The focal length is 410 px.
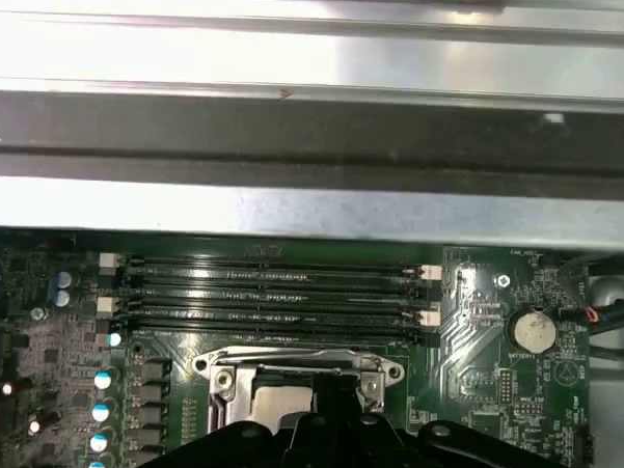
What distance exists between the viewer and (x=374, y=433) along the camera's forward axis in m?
0.106

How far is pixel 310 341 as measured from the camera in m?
0.200

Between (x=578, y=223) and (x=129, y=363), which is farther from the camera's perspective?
(x=129, y=363)

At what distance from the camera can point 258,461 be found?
9.9cm

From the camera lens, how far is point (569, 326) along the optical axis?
20.3cm

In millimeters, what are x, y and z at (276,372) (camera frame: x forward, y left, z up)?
(196, 17, -66)

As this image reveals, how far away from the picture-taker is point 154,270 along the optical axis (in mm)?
200

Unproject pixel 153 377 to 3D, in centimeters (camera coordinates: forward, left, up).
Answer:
(19.3, 7.5, -6.8)

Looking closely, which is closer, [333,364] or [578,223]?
[578,223]

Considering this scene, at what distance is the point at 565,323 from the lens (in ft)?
0.667

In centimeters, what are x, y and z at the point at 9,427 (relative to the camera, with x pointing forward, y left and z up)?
(19.6, 14.7, -9.4)

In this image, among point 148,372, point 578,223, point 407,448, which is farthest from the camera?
point 148,372

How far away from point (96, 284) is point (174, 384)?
0.206 feet

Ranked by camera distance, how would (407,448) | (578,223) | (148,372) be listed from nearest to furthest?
(407,448)
(578,223)
(148,372)

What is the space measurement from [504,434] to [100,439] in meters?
0.192

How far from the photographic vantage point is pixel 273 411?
0.192 m

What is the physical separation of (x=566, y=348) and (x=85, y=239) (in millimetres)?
243

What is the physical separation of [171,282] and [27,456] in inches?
4.29

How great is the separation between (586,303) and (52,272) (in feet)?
0.868

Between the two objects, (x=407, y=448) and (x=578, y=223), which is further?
(x=578, y=223)

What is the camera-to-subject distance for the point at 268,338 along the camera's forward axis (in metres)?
0.200

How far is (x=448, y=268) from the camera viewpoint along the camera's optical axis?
0.671ft

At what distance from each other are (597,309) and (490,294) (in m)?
0.063
